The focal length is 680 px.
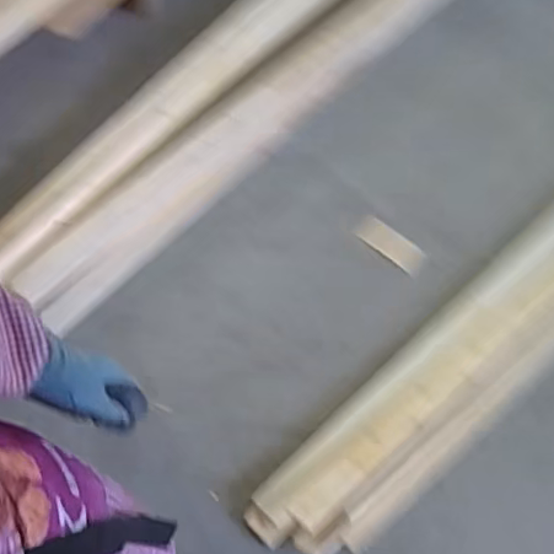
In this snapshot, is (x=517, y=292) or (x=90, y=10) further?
(x=90, y=10)

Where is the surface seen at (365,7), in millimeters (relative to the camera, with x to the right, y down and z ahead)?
(204, -643, 1798)

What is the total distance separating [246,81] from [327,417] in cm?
81.7

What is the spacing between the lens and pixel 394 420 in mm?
1341

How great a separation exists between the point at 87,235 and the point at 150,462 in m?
0.507

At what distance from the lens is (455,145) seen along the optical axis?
5.518ft

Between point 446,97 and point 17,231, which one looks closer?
point 17,231

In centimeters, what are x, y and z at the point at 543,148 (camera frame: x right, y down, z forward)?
(60.9, -28.8, 171.4)

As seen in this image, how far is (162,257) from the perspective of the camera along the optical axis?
149.7 centimetres

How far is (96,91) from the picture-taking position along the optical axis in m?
1.696

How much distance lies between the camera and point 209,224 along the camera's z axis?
1543mm

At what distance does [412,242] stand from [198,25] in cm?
78.7

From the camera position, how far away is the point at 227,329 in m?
1.455

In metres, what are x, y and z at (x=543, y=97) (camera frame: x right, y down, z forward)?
(0.627, -0.416, 1.782)

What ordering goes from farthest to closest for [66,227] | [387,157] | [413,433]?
[387,157], [66,227], [413,433]

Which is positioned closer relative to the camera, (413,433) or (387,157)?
(413,433)

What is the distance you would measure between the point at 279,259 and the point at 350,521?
0.586 m

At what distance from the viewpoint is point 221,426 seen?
4.415ft

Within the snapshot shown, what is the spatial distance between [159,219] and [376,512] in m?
0.761

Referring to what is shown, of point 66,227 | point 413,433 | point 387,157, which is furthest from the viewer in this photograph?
point 387,157

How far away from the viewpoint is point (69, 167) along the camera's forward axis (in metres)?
1.502

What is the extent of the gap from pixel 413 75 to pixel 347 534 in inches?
43.22

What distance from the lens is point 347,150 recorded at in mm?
1651
